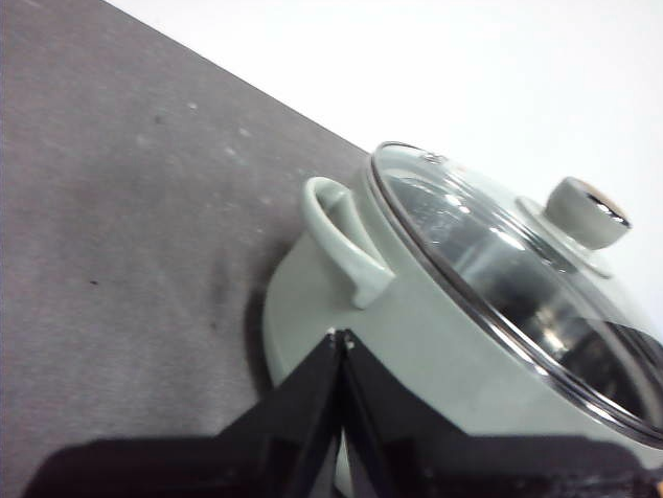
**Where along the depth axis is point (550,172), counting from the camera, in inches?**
36.6 in

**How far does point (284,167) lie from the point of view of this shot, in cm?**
56.9 cm

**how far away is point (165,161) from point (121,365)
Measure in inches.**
8.9 in

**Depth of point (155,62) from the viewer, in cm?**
58.4 cm

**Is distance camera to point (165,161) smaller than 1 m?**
yes

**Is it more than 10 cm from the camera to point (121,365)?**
yes

